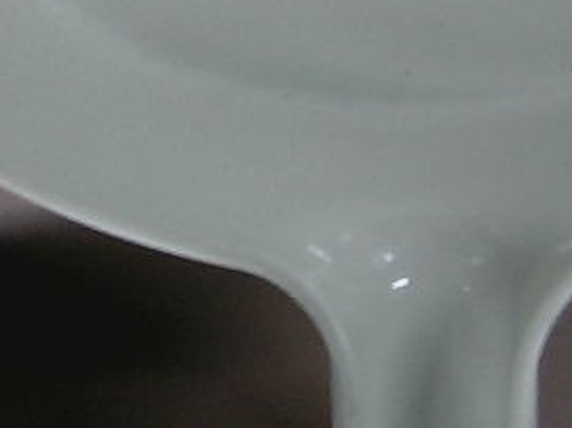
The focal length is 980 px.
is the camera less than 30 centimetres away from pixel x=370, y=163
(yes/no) yes
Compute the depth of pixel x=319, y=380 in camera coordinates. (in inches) In this image, the depth of pixel x=319, y=380 is roughly 10.3 inches.
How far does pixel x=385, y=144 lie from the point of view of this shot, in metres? Seen from the camera, pixel x=385, y=144 lies at a depth of 0.176 metres.
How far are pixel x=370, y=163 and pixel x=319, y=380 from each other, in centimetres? The direct distance between pixel x=370, y=163 and pixel x=319, y=380 works out to 10.6 centimetres.
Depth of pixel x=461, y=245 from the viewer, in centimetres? The depth of pixel x=461, y=245 is 15.3 centimetres.
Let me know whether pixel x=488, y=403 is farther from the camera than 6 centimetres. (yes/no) yes
